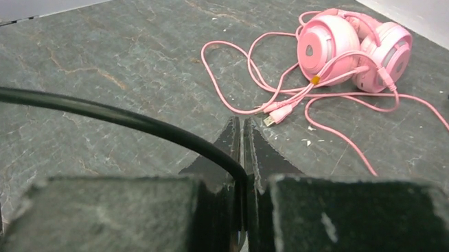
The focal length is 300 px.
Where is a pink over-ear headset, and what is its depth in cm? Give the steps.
Location: (338, 32)
Opposite edges: (298, 40), (408, 61)
Size in the image = √((408 − 298)² + (61 − 40)²) = 112 px
Physical size ≈ 15.7 cm
Distance from the camera = focal length × physical size ÷ size in the image = 300 × 15.7 ÷ 112 = 42.1 cm
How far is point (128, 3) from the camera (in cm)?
63.1
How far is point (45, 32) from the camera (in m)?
0.541
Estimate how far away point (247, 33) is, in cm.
56.2
